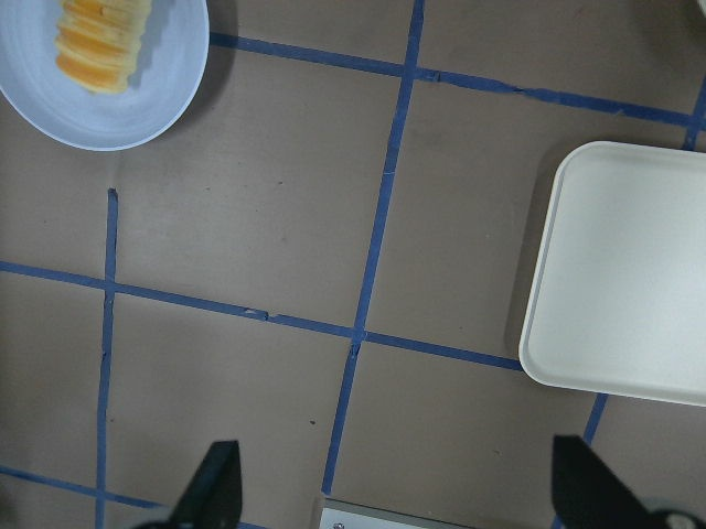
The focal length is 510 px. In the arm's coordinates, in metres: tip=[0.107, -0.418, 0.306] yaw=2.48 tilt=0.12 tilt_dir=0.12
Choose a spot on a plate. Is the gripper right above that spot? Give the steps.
Plate: at (616, 314)
Where the gripper would land: (399, 259)
Gap right in the image ≈ 0.192 m
Gap up in the image ≈ -0.052 m
Image right, in the arm's axes = (cos(yaw), sin(yaw)) = (cos(2.48), sin(2.48)) = (-0.789, 0.614)
Image up, in the arm's axes = (-sin(yaw), cos(yaw)) = (-0.614, -0.789)
Move = gap right × image right + gap up × image up = 0.192 × (-0.789, 0.614) + (-0.052) × (-0.614, -0.789) = (-0.120, 0.159) m
Goal = tip + move = (0.107, -0.418) + (-0.120, 0.159) = (-0.013, -0.259) m
Distance to move = √((-0.120)² + 0.159²) = 0.199 m
Lined up (within 0.02 m)? 0.199 ≥ 0.02, so no
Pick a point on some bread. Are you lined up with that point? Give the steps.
Bread: at (99, 44)
Where the gripper would land: (399, 259)
Gap right in the image ≈ -0.230 m
Gap up in the image ≈ 0.182 m
Image right, in the arm's axes = (cos(yaw), sin(yaw)) = (cos(2.48), sin(2.48)) = (-0.789, 0.614)
Image up, in the arm's axes = (-sin(yaw), cos(yaw)) = (-0.614, -0.789)
Move = gap right × image right + gap up × image up = -0.230 × (-0.789, 0.614) + 0.182 × (-0.614, -0.789) = (0.070, -0.285) m
Goal = tip + move = (0.107, -0.418) + (0.070, -0.285) = (0.177, -0.703) m
Distance to move = √(0.070² + (-0.285)²) = 0.293 m
Lined up (within 0.02 m)? 0.293 ≥ 0.02, so no
